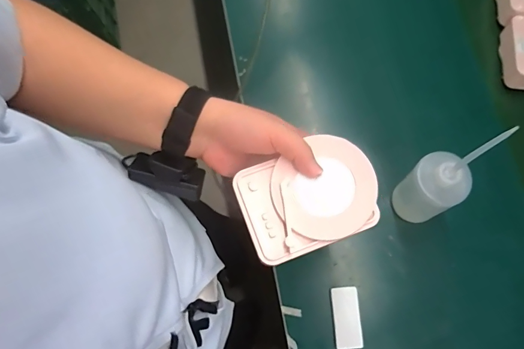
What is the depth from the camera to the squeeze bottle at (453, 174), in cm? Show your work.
Edges: (391, 196), (519, 128)
Actual size across the view ≈ 20.3 cm
Size in the image = √((519 − 391)² + (196 − 128)²) = 145 px
Focal length ≈ 370 px
Distance from the camera = focal length × actual size ÷ size in the image = 370 × 20.3 ÷ 145 = 51.8 cm
